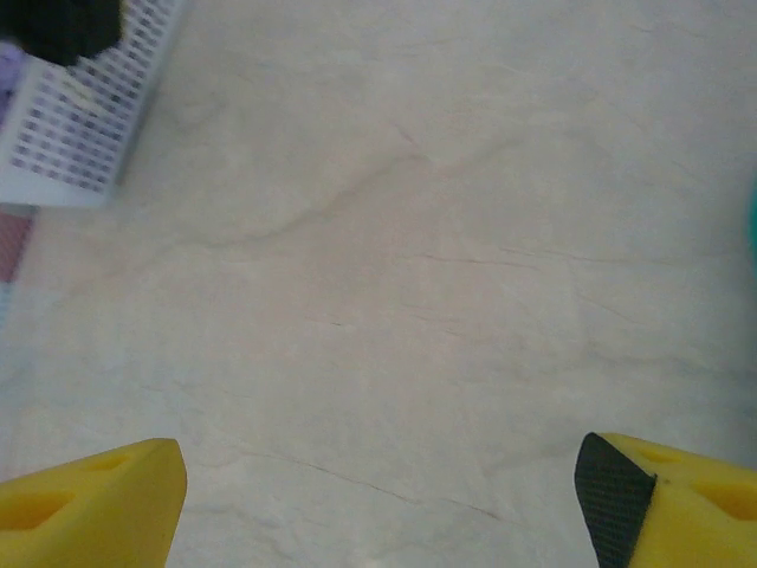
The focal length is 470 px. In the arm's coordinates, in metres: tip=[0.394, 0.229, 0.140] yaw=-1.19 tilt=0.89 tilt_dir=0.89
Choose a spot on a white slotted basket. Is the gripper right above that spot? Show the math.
White slotted basket: pixel (64, 147)
Spot straight below the gripper: (534, 438)
Gap right in the image ~ -0.361 m
Gap up in the image ~ 0.238 m
Image right, in the arm's axes = (cos(yaw), sin(yaw)) = (cos(-1.19), sin(-1.19)) = (0.372, -0.928)
Image up, in the arm's axes = (-sin(yaw), cos(yaw)) = (0.928, 0.372)
Move = gap right * image right + gap up * image up = -0.361 * (0.372, -0.928) + 0.238 * (0.928, 0.372) = (0.087, 0.424) m
Target = tip + move = (0.394, 0.229) + (0.087, 0.424) = (0.481, 0.653) m
Length of the move = sqrt(0.087**2 + 0.424**2) = 0.433 m
Lined up (within 0.02 m)? 0.433 >= 0.02, so no
